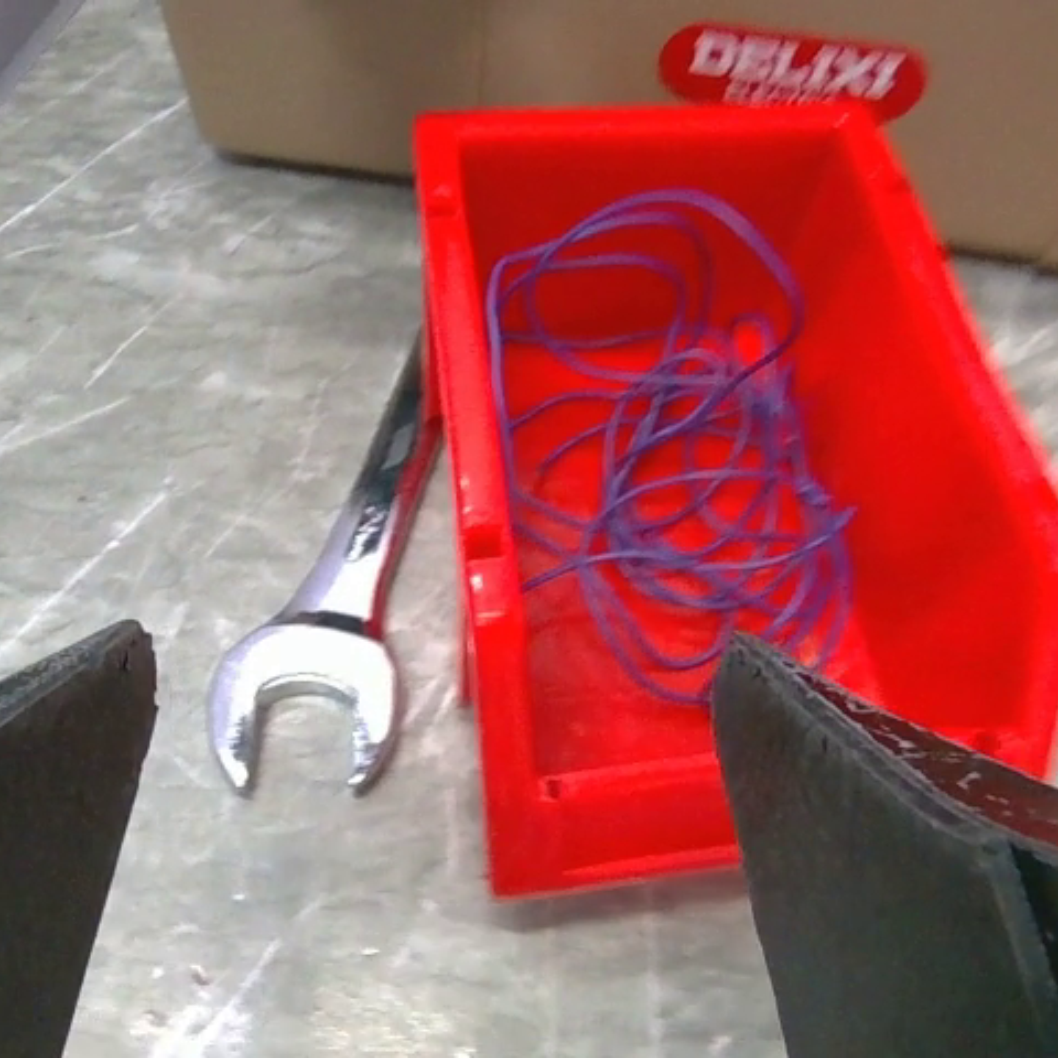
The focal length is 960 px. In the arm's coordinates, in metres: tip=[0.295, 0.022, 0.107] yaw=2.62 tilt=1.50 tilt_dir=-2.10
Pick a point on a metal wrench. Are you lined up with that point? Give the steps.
Metal wrench: pixel (314, 651)
Where the gripper would land if lowered straight down: (433, 837)
Gap right in the picture ~ -0.032 m
Gap up in the picture ~ 0.045 m
Picture right, in the arm's axes = (cos(yaw), sin(yaw)) = (cos(2.62), sin(2.62)) = (-0.867, 0.498)
Picture up, in the arm's axes = (-sin(yaw), cos(yaw)) = (-0.498, -0.867)
Move = gap right * picture right + gap up * picture up = -0.032 * (-0.867, 0.498) + 0.045 * (-0.498, -0.867) = (0.005, -0.055) m
Target = tip + move = (0.295, 0.022) + (0.005, -0.055) = (0.300, -0.033) m
Distance to move = sqrt(0.005**2 + (-0.055)**2) = 0.055 m
Lined up (within 0.02 m)? 0.055 >= 0.02, so no
